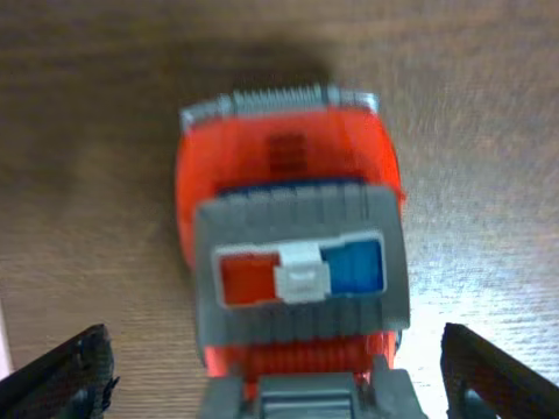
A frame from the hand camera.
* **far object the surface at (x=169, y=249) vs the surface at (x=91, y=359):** surface at (x=169, y=249)
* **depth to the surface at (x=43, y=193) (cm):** 13.1
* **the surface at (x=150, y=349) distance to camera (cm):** 14.9
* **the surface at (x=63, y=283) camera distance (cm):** 14.0
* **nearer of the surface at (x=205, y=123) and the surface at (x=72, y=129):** surface at (x=205, y=123)
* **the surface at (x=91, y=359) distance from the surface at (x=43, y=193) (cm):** 7.4
